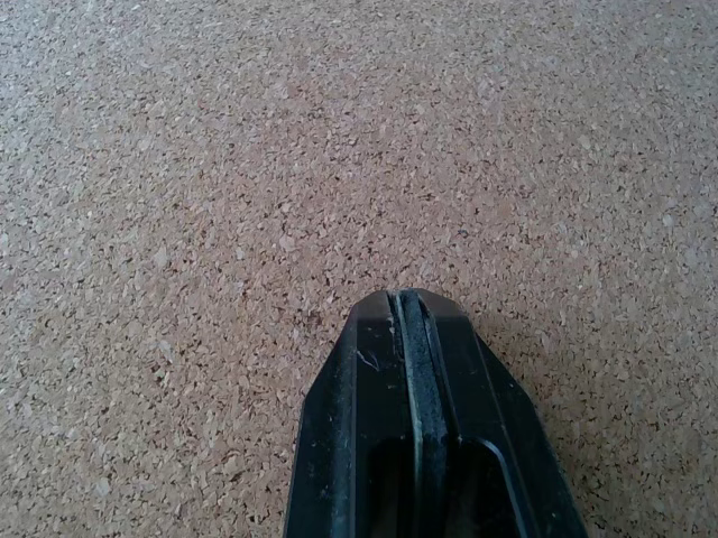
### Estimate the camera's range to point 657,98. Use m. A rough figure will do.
0.13

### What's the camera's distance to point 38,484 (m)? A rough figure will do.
0.09

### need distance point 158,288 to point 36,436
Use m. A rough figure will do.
0.04

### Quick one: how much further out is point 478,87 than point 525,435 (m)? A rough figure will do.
0.07

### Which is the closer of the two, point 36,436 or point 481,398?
point 481,398

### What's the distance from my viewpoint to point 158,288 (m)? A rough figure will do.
0.11

